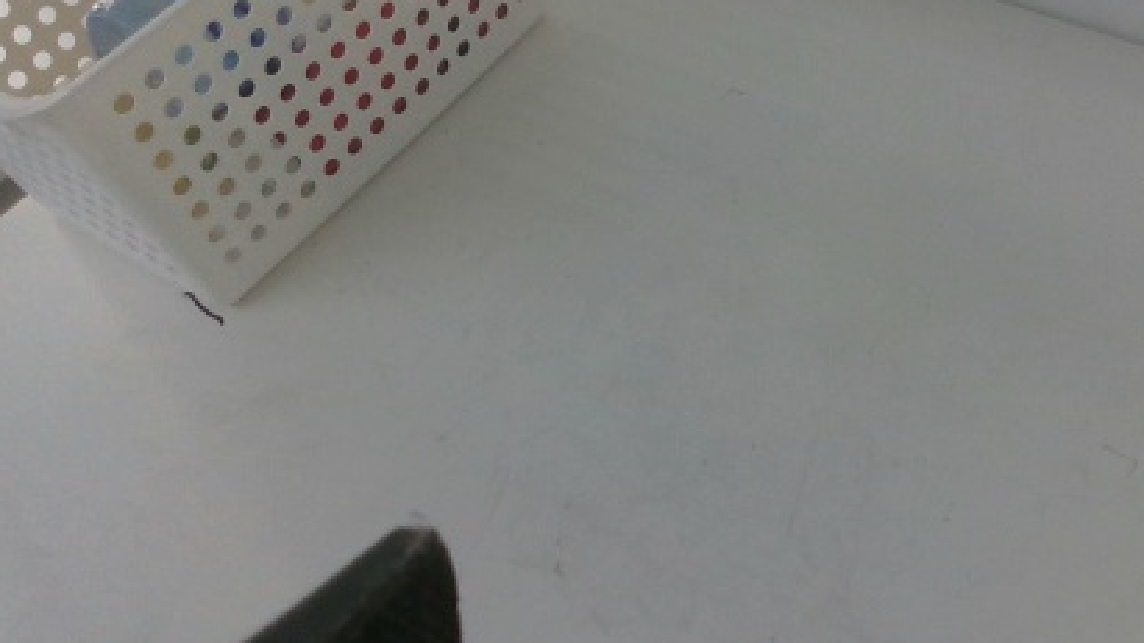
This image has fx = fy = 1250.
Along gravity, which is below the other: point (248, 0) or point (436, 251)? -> point (436, 251)
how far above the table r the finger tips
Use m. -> about 0.305 m
